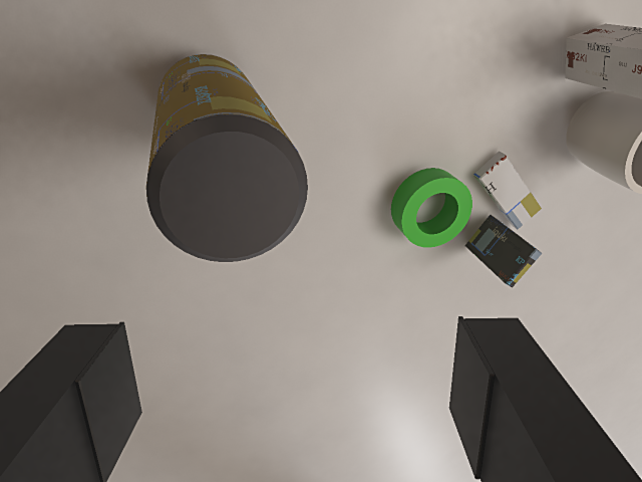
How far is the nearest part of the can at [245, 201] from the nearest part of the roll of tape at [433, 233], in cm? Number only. 11.3
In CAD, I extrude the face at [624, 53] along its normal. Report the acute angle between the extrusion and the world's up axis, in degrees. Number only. 90
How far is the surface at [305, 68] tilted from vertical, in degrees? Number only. 90
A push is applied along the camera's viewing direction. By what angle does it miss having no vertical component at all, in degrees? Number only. 57
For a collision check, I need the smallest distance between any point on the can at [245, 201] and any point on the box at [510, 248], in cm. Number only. 19.5
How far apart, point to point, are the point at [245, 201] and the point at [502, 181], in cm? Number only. 24.1
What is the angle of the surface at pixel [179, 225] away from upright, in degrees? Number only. 90
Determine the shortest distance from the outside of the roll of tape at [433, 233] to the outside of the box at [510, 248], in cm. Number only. 2.9
